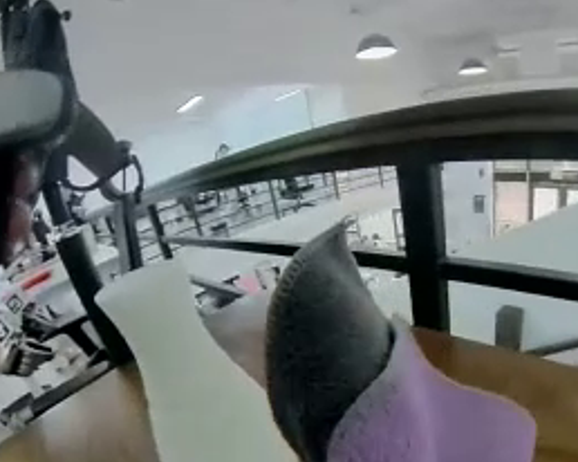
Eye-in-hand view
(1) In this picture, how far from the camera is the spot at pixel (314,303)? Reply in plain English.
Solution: Maybe 0.098 metres.
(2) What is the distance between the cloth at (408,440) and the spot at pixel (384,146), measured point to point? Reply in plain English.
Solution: 0.439 metres or so.
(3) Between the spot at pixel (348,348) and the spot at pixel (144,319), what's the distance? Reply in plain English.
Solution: 0.143 metres or so.
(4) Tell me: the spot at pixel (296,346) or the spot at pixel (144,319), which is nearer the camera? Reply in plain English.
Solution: The closer one is the spot at pixel (296,346).
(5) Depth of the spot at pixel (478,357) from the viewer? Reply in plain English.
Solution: The spot at pixel (478,357) sits about 0.353 metres away.
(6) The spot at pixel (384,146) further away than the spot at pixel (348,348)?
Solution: Yes
